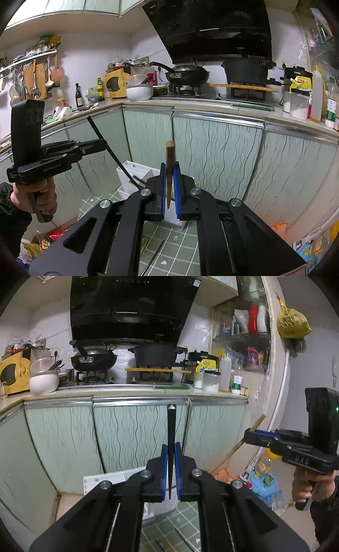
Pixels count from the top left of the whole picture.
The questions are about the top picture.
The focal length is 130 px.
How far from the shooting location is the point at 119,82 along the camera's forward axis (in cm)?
108.3

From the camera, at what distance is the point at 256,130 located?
430 mm

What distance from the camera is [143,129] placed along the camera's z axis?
84.6 centimetres

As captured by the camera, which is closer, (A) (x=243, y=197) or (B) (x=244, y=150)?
(B) (x=244, y=150)

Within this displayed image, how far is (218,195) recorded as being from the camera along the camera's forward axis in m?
0.65

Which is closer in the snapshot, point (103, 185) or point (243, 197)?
point (243, 197)

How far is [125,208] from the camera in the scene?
0.06 metres

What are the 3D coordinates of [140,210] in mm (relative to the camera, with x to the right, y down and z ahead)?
(-16, 42, 64)

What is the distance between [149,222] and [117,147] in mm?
694

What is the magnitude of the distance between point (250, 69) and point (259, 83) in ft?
0.30

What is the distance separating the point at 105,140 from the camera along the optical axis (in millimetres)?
862

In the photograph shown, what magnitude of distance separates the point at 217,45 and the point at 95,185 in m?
1.42

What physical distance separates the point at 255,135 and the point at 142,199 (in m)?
0.52

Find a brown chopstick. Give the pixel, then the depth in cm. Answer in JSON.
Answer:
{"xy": [170, 165], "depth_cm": 11.1}

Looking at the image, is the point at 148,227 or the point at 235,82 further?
the point at 235,82

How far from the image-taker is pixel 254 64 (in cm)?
50.0

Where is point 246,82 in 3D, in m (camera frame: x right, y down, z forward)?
(0.422, -0.287, 0.565)

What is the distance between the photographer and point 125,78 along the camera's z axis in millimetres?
1052
